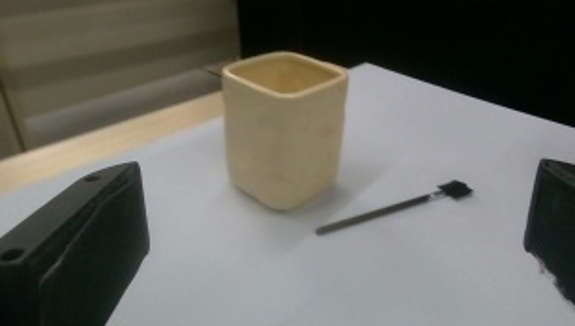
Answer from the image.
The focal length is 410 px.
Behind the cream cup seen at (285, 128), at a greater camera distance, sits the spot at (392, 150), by 14 cm.
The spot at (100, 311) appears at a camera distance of 7 cm.
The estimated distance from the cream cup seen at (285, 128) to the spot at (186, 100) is 137 cm.
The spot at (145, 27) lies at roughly 151 cm from the camera.
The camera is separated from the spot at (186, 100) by 160 cm.
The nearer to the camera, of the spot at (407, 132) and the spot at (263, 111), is the spot at (263, 111).
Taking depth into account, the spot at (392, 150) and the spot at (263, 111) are 20 cm apart.
